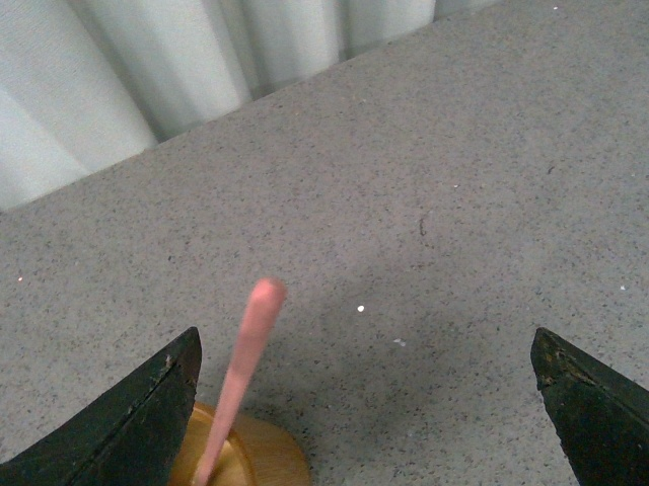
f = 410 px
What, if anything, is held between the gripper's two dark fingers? Nothing is held between the gripper's fingers.
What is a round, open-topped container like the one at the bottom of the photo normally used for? It is normally used for holding things inside it.
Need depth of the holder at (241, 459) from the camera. 15.2 cm
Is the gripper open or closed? It is open.
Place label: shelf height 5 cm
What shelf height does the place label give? 5 cm
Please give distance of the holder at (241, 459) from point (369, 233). 21.6 cm
